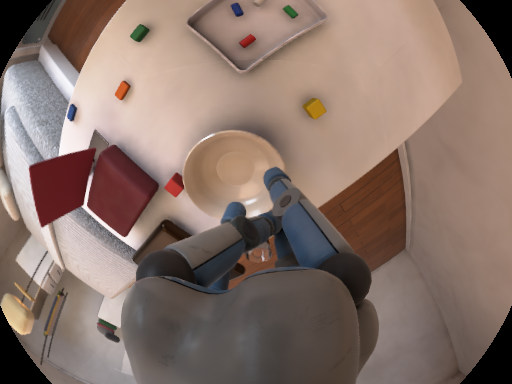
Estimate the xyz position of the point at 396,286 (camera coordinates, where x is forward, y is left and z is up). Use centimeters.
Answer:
(184.3, -239.8, -161.3)

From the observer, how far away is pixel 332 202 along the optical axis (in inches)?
53.10

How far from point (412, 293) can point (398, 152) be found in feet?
8.097

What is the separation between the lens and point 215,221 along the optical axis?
343 millimetres

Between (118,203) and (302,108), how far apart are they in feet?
1.187

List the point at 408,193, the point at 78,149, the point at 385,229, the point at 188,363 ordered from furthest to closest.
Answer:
the point at 385,229
the point at 408,193
the point at 78,149
the point at 188,363

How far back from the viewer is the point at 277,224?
0.445 ft

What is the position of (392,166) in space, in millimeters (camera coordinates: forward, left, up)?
(1168, -1237, 231)

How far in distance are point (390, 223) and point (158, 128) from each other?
235.5 centimetres

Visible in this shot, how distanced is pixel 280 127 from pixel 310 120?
4.9 cm

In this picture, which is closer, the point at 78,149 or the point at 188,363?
the point at 188,363

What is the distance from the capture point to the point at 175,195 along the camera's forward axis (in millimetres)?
268

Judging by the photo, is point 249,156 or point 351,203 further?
point 351,203

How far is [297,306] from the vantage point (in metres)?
0.025

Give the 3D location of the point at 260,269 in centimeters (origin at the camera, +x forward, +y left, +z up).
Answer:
(187.5, -5.4, -92.7)

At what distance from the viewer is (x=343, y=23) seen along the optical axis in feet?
0.459

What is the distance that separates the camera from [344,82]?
20.0cm

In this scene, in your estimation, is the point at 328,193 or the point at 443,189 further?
the point at 443,189

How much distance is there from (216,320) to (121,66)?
0.337 meters

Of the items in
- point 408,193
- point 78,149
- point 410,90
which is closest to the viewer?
point 410,90

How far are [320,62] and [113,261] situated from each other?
1.079 metres

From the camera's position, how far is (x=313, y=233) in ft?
0.209

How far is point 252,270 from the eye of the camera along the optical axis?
1880 mm
